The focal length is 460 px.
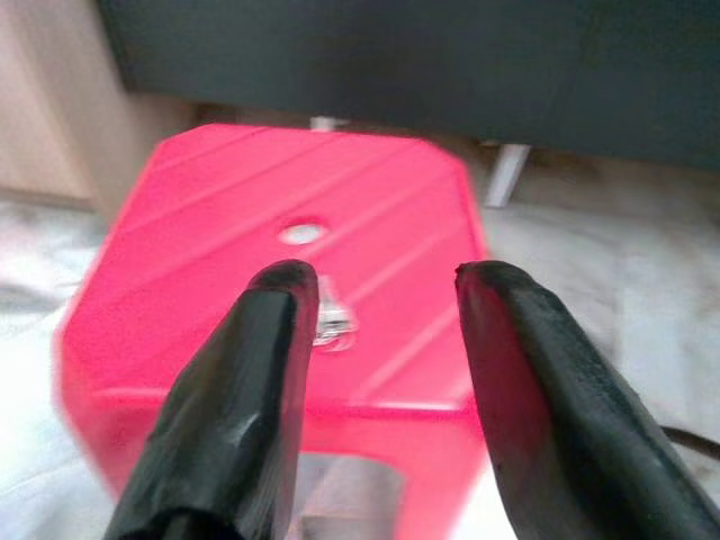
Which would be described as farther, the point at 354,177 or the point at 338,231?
the point at 354,177

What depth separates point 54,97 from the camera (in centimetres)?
69.6

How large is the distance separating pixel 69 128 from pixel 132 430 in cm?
68.2

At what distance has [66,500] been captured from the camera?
59.8 cm

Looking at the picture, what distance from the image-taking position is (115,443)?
0.818ft

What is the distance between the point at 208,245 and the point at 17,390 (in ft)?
1.982

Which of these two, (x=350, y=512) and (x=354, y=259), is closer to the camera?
(x=354, y=259)

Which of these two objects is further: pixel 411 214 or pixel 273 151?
pixel 273 151

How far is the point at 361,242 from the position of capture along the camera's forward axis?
1.044ft

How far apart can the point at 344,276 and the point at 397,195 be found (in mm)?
100

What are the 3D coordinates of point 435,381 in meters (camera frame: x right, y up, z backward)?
(0.043, -0.063, -0.244)

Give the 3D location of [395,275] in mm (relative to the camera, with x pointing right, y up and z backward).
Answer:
(26, -6, -299)

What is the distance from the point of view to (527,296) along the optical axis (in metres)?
0.072

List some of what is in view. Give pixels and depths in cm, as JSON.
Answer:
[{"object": "keys", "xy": [329, 322], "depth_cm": 26.6}, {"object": "stool", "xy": [224, 191], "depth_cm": 35.0}]

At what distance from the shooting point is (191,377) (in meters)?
0.061

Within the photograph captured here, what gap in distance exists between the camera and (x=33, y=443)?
2.108 feet

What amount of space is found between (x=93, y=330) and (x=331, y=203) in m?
0.180

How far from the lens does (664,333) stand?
0.848 metres
